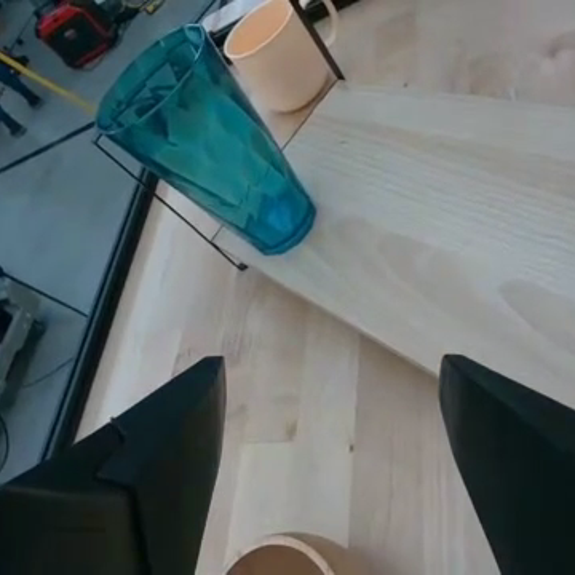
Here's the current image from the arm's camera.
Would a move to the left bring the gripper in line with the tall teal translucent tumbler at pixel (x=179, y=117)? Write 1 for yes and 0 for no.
1

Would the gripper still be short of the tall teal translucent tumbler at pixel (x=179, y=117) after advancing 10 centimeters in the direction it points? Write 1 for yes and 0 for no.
1

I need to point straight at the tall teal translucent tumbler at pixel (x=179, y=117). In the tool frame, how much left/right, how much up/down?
7.3 centimeters left, 4.9 centimeters up

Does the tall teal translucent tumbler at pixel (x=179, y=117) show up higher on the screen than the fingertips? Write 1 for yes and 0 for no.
1

